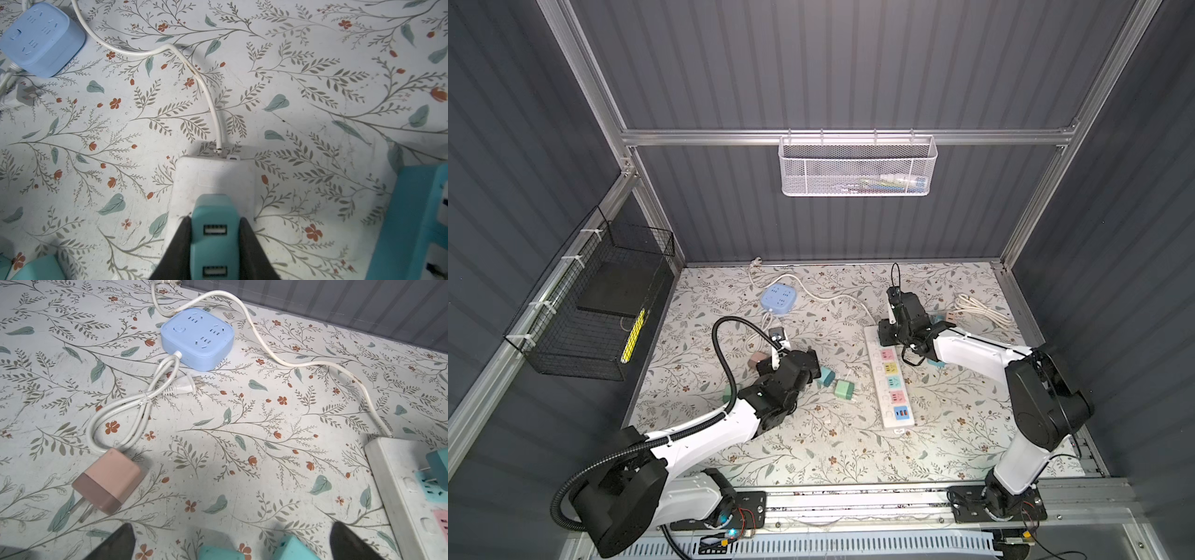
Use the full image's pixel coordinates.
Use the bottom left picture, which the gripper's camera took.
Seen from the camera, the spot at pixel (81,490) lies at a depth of 18.0 cm.
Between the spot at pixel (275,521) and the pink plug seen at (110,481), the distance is 17.2 cm.
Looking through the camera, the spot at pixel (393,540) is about 21.8 cm away.
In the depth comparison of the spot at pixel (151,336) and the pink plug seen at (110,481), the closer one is the pink plug seen at (110,481).
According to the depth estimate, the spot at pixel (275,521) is 21.3 cm from the camera.
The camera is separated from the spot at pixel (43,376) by 26.5 cm.
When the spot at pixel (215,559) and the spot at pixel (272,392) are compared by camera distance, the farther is the spot at pixel (272,392).
